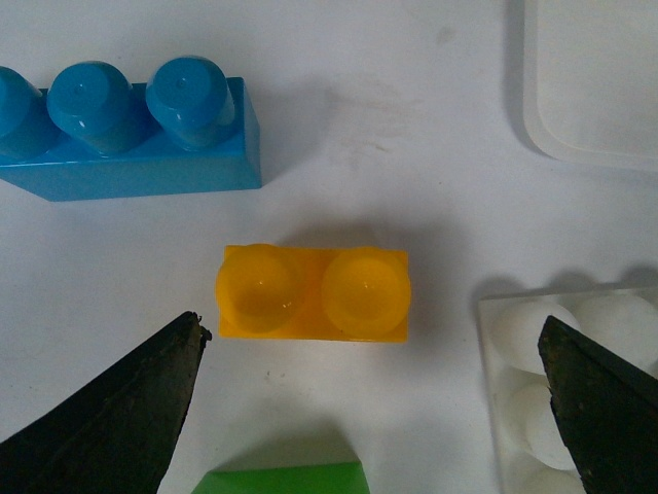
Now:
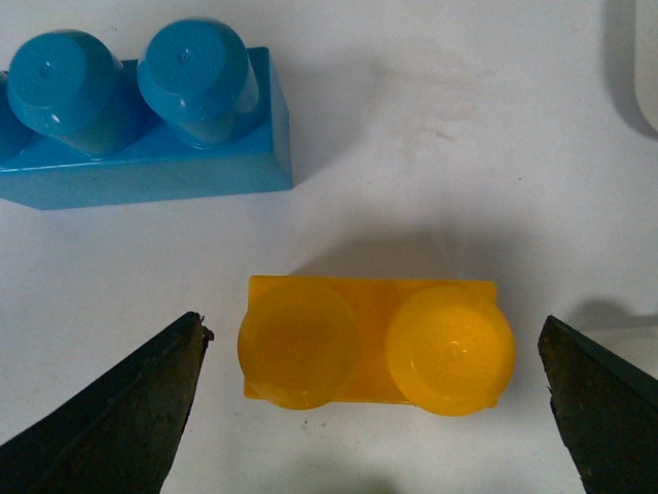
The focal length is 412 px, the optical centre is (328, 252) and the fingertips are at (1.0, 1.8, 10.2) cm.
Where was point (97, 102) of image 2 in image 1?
[114, 114]
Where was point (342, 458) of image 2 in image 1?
[297, 403]
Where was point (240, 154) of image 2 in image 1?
[219, 156]
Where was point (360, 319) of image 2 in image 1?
[306, 274]
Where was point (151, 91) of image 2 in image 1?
[156, 106]
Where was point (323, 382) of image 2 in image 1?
[274, 312]
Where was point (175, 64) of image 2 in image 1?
[174, 88]
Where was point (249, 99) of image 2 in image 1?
[227, 115]
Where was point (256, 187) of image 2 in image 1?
[232, 185]
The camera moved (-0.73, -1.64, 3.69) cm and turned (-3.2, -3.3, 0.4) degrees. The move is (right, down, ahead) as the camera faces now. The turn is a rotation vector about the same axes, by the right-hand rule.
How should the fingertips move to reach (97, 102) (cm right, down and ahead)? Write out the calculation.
In image 1: (114, 114)
Lens distortion: small
Without the rotation = (114, 114) rotated by (3.2, 3.3, -0.4) degrees = (138, 94)
Parallax in x = 138 - 97 = 41 px
Pixels from centre = 138 - 328 = -190 px
Depth = (focal length × move right - pixels from centre × move ahead) / parallax = (412 × (-0.73) - (-190) × 3.69) / 41 = (-300.76 - (-701.1)) / 41 = 400.34 / 41 = 9.8 cm
Right of the camera = (x - centre x) × depth / focal length = (97 - 328) × 9.8 / 412 = -5.5 cm
Down from the camera = (y - centre y) × depth / focal length = (102 - 252) × 9.8 / 412 = -3.6 cm
Offset = (right, down, depth) - fingertips = (-5.5, -3.6, 9.8) - (1.0, 1.8, 10.2) = (-6.5, -5.4, -0.4) cm
Would closing now pinch that exact spot? no
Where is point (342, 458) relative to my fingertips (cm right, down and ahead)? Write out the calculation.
In image 1: (297, 403)
Lens distortion: small
Without the rotation = (297, 403) rotated by (3.2, 3.3, -0.4) degrees = (322, 377)
Parallax in y = 377 - 458 = -81 px
Pixels from centre = 377 - 252 = 125 px
Depth = (focal length × move down - pixels from centre × move ahead) / parallax = (412 × (-1.64) - 125 × 3.69) / (-81) = (-675.68 - 461.25) / (-81) = -1136.93 / (-81) = 14.0 cm
Right of the camera = (x - centre x) × depth / focal length = (342 - 328) × 14.0 / 412 = 0.5 cm
Down from the camera = (y - centre y) × depth / focal length = (458 - 252) × 14.0 / 412 = 7.0 cm
Offset = (right, down, depth) - fingertips = (0.5, 7.0, 14.0) - (1.0, 1.8, 10.2) = (-0.5, 5.2, 3.8) cm
Would closing now pinch that exact spot? no
